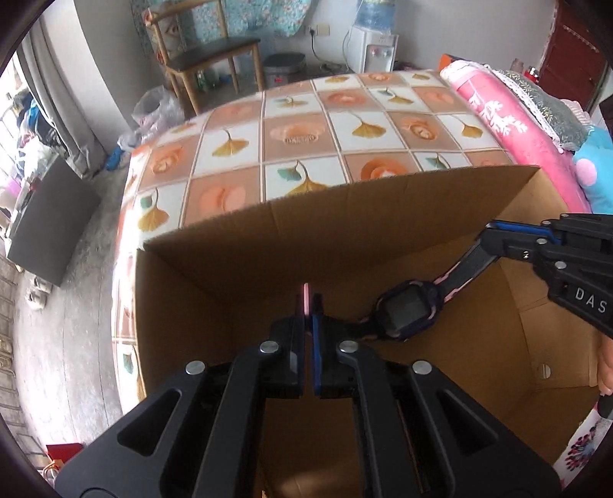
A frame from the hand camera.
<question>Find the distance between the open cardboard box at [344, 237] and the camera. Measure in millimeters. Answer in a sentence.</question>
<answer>The distance from the camera to the open cardboard box at [344, 237] is 150 mm.</answer>
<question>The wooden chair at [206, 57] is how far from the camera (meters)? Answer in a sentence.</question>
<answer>From the viewpoint of this photo, the wooden chair at [206, 57] is 0.696 m away.</answer>
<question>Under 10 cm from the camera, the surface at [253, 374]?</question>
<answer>yep</answer>
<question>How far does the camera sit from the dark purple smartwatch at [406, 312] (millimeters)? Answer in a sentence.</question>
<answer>From the viewpoint of this photo, the dark purple smartwatch at [406, 312] is 149 mm away.</answer>
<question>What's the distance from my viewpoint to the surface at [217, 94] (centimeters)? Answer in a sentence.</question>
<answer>The range from the camera to the surface at [217, 94] is 123.4 cm.</answer>
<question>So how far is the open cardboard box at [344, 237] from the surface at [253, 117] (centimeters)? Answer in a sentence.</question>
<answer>As the crow flies, the open cardboard box at [344, 237] to the surface at [253, 117] is 28.2 cm.</answer>
